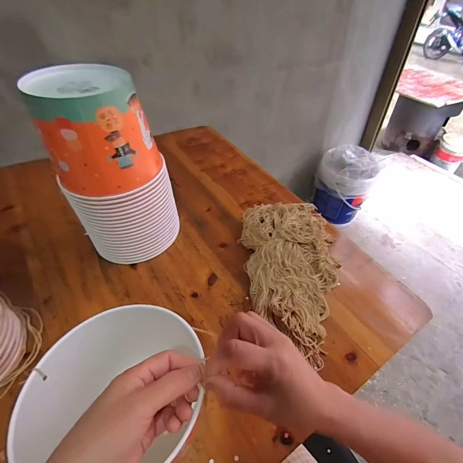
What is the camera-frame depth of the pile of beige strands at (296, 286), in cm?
50.3
